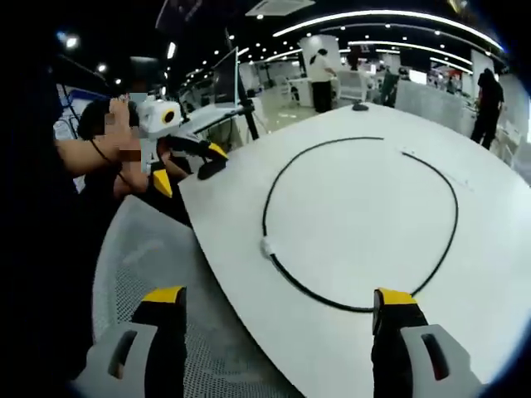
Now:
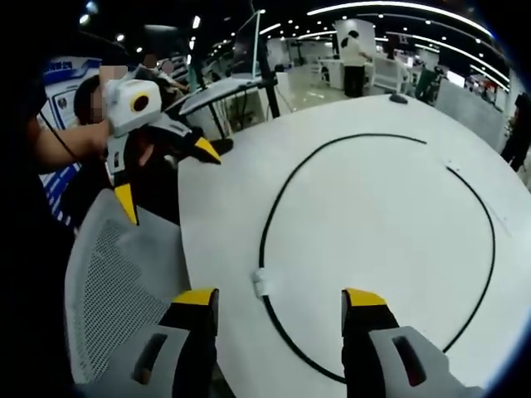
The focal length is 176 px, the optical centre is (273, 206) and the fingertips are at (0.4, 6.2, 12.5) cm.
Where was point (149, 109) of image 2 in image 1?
[174, 122]
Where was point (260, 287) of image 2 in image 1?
[267, 249]
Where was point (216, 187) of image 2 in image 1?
[218, 195]
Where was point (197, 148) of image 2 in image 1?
[211, 149]
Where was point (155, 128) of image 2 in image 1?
[175, 137]
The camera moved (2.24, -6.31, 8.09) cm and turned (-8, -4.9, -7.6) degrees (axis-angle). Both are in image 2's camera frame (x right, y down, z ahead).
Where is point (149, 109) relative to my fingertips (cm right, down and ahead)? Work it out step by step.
Same point in image 1: (174, 122)
Lens distortion: too large to triangulate
Depth by eye ≈ 15.7 cm
Right of the camera ≈ -15.8 cm
Down from the camera ≈ -12.3 cm
Offset = (right, down, depth) − fingertips = (-15.8, -12.3, 15.7) − (0.4, 6.2, 12.5) = (-16.2, -18.5, 3.2) cm
Is that point where the fingertips would close? no
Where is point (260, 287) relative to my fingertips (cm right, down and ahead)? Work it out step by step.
Same point in image 1: (267, 249)
Lens distortion: too large to triangulate
Depth by eye ≈ 19.7 cm
Right of the camera ≈ -1.6 cm
Down from the camera ≈ 9.9 cm
Offset = (right, down, depth) − fingertips = (-1.6, 9.9, 19.7) − (0.4, 6.2, 12.5) = (-2.0, 3.7, 7.2) cm
Is that point where the fingertips would close? no
